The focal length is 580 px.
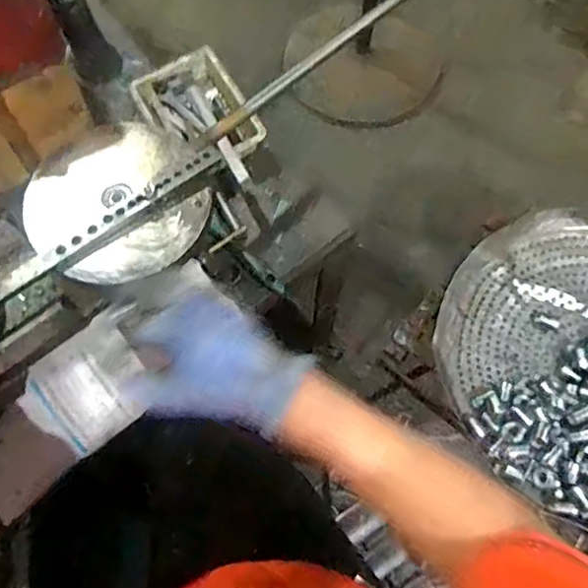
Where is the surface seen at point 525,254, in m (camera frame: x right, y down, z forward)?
(0.300, -0.053, 0.782)

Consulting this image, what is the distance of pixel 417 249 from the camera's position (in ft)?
4.96

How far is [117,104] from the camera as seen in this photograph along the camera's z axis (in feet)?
2.71

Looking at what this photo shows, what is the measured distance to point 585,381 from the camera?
0.71 metres

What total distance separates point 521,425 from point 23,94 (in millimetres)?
676

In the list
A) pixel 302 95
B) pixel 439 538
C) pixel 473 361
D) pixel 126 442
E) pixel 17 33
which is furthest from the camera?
pixel 302 95

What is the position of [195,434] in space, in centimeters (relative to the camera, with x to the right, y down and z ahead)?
(-11.3, 15.9, 66.1)

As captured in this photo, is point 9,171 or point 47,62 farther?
point 9,171

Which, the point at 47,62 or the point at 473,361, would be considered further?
the point at 473,361

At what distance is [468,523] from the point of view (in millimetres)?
375

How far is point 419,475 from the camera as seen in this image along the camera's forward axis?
1.284ft

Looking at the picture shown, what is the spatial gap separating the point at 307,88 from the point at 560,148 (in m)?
0.79

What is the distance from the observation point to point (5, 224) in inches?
23.41

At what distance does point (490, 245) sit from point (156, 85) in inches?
19.70

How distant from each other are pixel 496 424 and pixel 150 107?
584 mm

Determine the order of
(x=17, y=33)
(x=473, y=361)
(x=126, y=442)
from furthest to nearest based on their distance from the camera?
(x=473, y=361) → (x=126, y=442) → (x=17, y=33)

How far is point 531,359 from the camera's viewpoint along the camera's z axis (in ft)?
2.44

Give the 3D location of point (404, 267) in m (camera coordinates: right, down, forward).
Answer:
(0.276, -0.069, 1.496)

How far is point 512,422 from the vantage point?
0.67 meters

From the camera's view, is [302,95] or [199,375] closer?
[199,375]

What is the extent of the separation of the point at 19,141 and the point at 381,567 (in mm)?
673

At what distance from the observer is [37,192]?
58.5 centimetres

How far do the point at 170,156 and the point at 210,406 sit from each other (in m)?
0.33
